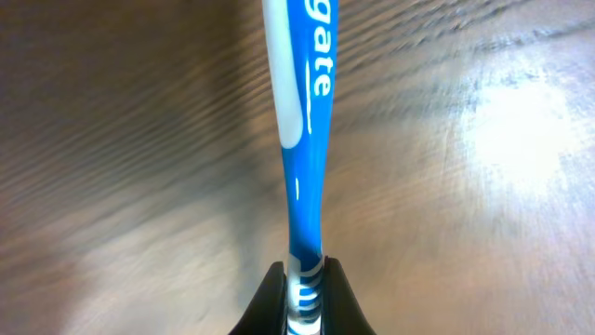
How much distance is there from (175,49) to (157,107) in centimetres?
1.9

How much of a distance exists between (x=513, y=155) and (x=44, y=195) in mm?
164

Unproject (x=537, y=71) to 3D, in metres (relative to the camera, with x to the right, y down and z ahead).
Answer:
(0.065, -0.025, 0.080)

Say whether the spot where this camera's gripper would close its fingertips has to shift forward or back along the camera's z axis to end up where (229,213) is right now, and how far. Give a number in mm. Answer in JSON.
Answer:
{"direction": "forward", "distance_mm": 18}

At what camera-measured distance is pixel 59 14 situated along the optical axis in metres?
0.07

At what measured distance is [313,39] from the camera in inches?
2.55

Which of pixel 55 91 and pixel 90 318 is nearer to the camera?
pixel 55 91

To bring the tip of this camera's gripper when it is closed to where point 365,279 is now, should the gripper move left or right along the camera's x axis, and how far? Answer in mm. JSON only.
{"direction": "right", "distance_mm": 32}

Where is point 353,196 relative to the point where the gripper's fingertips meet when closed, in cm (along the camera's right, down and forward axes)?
(2.1, -2.4, 1.2)

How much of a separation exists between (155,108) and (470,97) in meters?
0.09

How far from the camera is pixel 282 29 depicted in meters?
0.07

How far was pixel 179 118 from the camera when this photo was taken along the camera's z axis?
9.1cm

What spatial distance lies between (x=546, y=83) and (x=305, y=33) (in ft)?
0.23

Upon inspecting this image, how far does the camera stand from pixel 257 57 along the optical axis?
80mm

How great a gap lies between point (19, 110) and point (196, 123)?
54 millimetres

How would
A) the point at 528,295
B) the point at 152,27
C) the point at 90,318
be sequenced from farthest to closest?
the point at 90,318, the point at 528,295, the point at 152,27

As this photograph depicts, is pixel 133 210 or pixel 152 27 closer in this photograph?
pixel 152 27

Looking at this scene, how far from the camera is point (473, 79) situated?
0.267 feet

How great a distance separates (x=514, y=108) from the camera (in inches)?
3.37

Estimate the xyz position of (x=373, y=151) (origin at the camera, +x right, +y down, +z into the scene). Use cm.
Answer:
(2.5, -0.5, 9.5)

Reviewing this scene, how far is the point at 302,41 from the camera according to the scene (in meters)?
0.07

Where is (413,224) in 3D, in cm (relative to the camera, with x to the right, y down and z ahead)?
(4.5, 2.2, 11.4)

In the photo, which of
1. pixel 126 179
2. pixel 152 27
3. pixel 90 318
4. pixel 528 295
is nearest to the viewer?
pixel 152 27

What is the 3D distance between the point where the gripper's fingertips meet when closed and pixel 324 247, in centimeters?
3.1

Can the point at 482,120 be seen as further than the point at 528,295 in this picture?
No

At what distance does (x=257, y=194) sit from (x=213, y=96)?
0.04 m

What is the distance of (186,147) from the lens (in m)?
0.10
